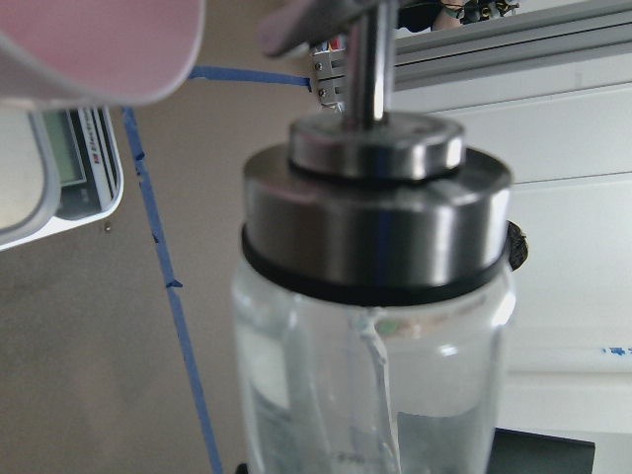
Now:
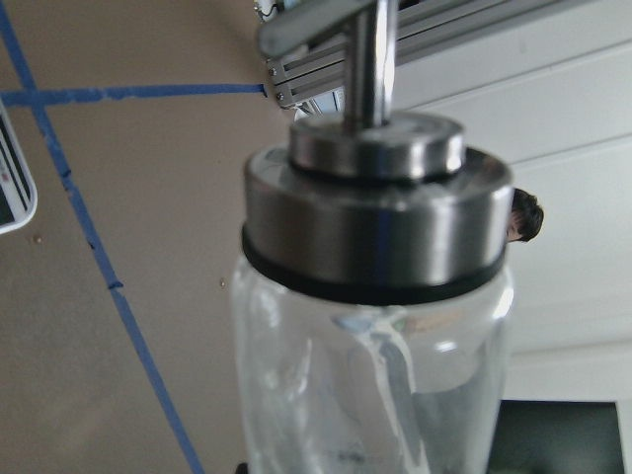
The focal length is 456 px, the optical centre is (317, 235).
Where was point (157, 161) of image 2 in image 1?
[217, 150]
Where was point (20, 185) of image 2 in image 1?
[109, 169]
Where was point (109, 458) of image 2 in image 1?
out of view
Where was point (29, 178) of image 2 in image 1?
[117, 161]
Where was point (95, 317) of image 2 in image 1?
[151, 317]
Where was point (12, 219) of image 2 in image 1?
[99, 207]
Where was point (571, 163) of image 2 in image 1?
[559, 193]
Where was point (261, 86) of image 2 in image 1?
[307, 80]
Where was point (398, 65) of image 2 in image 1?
[452, 82]
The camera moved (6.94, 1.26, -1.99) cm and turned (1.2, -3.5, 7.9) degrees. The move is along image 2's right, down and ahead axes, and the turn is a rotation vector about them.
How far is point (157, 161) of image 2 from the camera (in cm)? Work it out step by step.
Match in image 1: (217, 150)
Lens distortion: small
Without the rotation = (217, 150) rotated by (-1.2, 3.5, -7.9) degrees = (236, 173)
Parallax in x = 236 − 157 = 79 px
Pixels from centre = 236 − 317 = -81 px
Depth = (focal length × move right − pixels from centre × move ahead) / parallax = (456 × 6.94 − (-81) × (-1.99)) / 79 = (3164.64 − 161.19) / 79 = 3003.45 / 79 = 38.0 cm
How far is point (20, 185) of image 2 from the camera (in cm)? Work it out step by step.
Match in image 1: (109, 169)
Lens distortion: small
Without the rotation = (109, 169) rotated by (-1.2, 3.5, -7.9) degrees = (136, 207)
Parallax in x = 136 − 20 = 116 px
Pixels from centre = 136 − 317 = -181 px
Depth = (focal length × move right − pixels from centre × move ahead) / parallax = (456 × 6.94 − (-181) × (-1.99)) / 116 = (3164.64 − 360.19) / 116 = 2804.45 / 116 = 24.2 cm
